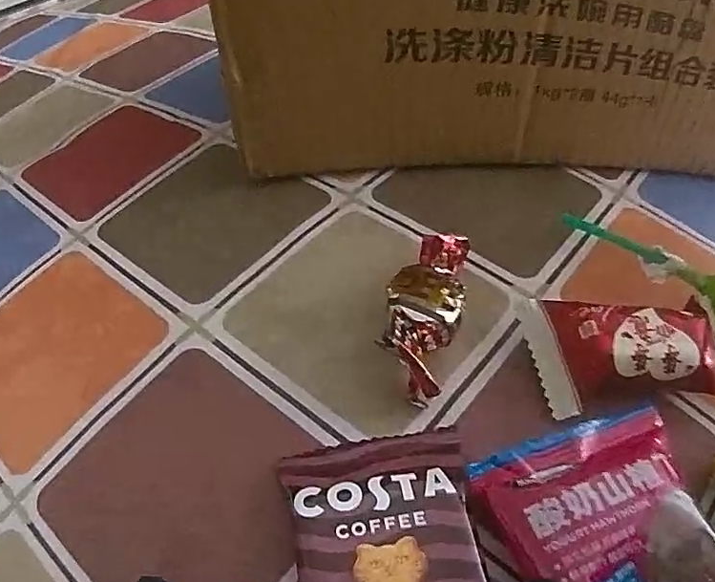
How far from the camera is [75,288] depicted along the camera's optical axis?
19.0 cm

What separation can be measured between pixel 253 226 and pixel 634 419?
0.14 m

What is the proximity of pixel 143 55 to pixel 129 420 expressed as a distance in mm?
259

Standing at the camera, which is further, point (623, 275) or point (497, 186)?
point (497, 186)

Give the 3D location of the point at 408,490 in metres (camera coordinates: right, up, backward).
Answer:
(0.012, -0.046, -0.130)

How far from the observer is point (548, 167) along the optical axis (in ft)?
0.74

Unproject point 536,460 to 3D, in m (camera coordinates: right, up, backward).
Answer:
(0.042, -0.038, -0.129)

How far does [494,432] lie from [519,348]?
0.097ft

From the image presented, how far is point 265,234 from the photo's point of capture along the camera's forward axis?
0.20 m

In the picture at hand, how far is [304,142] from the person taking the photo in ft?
0.68

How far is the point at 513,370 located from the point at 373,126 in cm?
9.9

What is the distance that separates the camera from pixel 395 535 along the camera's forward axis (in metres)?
0.12

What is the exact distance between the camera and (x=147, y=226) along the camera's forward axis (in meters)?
0.21

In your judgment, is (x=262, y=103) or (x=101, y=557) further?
(x=262, y=103)

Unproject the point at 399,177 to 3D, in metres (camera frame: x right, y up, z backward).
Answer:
(0.016, 0.043, -0.220)

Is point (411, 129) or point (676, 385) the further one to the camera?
point (411, 129)

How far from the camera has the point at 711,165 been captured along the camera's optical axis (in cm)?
22.1

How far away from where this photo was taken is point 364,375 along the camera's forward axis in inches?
6.31

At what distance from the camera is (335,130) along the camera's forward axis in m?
0.20

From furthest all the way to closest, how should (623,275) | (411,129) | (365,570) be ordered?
(411,129) → (623,275) → (365,570)

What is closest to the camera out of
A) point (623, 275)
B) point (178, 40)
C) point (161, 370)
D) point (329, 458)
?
point (329, 458)

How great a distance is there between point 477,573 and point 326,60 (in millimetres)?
156

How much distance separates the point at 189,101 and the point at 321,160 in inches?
4.03
